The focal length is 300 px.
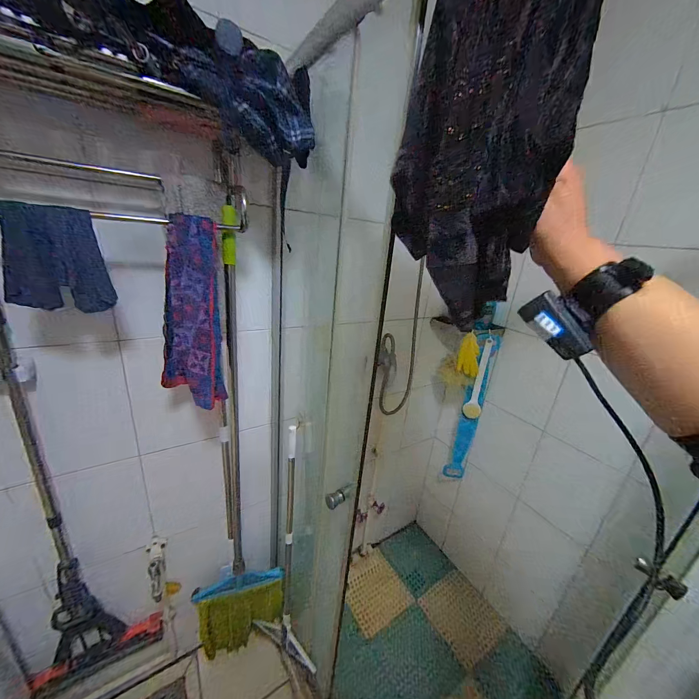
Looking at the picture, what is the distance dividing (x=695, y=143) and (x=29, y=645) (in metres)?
2.169

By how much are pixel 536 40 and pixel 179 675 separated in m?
1.813

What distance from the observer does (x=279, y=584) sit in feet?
3.620

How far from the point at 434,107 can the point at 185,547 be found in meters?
1.376

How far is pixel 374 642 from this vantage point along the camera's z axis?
1338 millimetres

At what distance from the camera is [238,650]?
116.0cm

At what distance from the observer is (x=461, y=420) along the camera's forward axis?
129.2 cm

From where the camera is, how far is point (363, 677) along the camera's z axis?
1.267m

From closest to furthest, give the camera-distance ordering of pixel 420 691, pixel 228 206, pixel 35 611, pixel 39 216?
pixel 39 216, pixel 228 206, pixel 35 611, pixel 420 691

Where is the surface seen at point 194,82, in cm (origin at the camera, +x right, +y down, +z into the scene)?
(-22.4, -38.7, 43.0)

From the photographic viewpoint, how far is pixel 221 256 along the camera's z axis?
25.26 inches

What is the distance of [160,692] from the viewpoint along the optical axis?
3.328 ft

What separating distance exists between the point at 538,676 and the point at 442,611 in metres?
0.383

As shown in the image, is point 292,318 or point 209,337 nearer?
point 209,337

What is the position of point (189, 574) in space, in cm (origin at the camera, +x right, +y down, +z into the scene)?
(-57.7, 80.8, 106.9)

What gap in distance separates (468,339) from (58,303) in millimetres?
1134

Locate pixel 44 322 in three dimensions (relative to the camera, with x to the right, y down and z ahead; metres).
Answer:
(-0.615, -0.055, 0.600)

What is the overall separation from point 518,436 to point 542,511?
299mm

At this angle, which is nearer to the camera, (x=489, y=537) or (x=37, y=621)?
(x=37, y=621)

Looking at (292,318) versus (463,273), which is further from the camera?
(292,318)

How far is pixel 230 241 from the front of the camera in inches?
25.67

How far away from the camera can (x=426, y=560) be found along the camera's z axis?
149.8 centimetres

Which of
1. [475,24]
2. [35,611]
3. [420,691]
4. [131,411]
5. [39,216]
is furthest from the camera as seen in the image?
[420,691]
